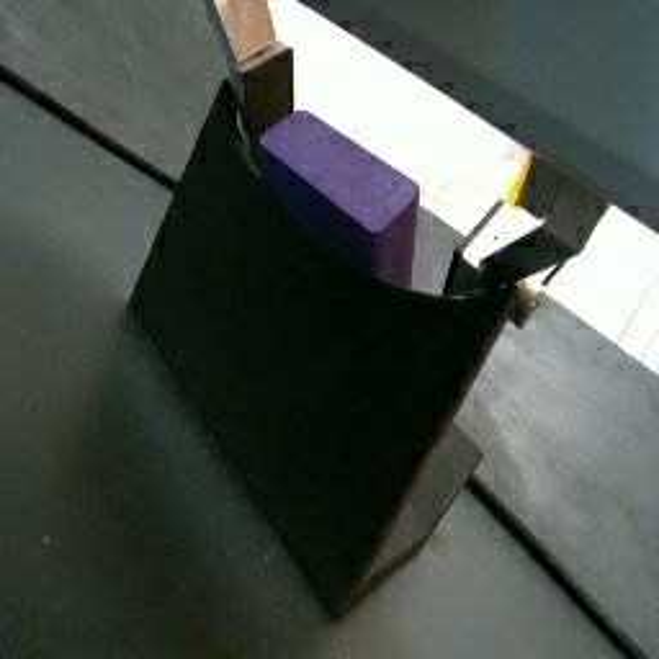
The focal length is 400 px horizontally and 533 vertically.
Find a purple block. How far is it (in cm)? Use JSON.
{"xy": [356, 202], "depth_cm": 11.3}
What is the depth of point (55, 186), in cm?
20.4
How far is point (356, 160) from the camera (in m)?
0.122
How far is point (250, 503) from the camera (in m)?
0.115
